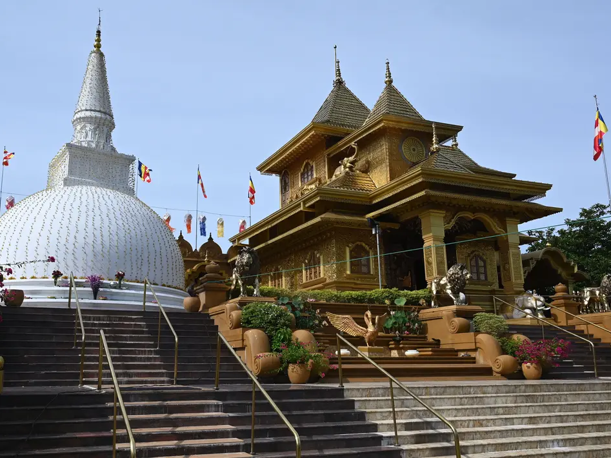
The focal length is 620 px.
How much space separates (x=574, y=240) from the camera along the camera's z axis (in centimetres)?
4465

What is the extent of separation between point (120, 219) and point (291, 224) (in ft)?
34.2

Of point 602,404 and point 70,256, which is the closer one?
point 602,404

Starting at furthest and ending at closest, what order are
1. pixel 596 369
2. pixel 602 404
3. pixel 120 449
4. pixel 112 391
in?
pixel 596 369 → pixel 602 404 → pixel 112 391 → pixel 120 449

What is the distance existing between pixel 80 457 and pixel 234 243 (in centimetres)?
2770

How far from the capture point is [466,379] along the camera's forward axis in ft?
49.1

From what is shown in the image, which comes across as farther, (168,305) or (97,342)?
(168,305)

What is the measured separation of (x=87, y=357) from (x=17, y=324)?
2.22 metres

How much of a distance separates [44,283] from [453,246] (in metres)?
16.2

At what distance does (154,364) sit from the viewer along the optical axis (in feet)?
41.4

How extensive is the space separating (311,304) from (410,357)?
124 inches

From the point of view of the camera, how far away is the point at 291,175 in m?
35.7

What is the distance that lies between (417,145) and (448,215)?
5717 mm

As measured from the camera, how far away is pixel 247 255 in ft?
53.4

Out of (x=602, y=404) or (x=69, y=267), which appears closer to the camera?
(x=602, y=404)

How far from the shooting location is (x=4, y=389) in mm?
10395

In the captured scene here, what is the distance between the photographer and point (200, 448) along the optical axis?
8.42 m

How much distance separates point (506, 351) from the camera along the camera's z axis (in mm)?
16052

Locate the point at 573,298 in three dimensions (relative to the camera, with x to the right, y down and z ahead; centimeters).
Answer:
(1008, 263, 2415)

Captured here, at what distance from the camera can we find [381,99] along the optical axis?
3074 cm

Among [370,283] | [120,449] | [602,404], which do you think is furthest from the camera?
[370,283]

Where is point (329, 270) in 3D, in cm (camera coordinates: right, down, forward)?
(98, 172, 2587)

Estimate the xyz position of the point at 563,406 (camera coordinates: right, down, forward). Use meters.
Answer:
(5.15, 3.54, 12.81)
